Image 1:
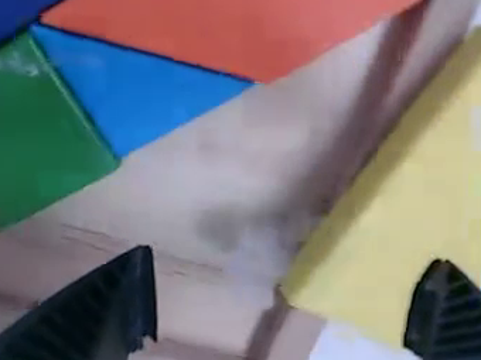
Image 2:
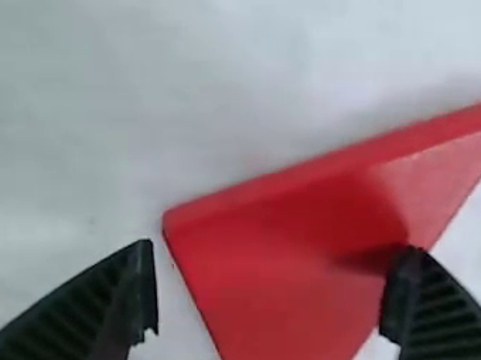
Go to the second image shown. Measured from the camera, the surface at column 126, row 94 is 0.12 m away.
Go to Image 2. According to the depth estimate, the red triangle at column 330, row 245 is 0.13 m from the camera.
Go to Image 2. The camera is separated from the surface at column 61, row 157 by 0.12 m.
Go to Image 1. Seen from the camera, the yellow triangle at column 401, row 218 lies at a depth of 0.16 m.
